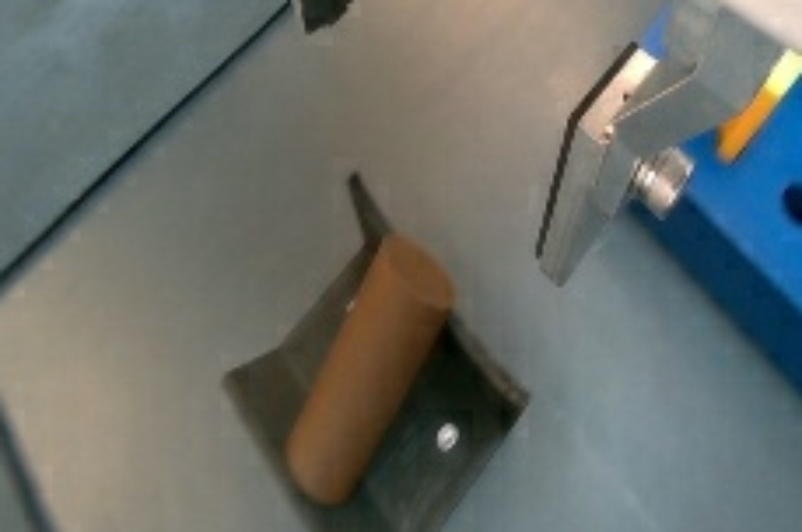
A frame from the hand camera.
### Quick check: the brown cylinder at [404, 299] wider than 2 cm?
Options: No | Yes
Yes

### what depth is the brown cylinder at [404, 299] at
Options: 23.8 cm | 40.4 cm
23.8 cm

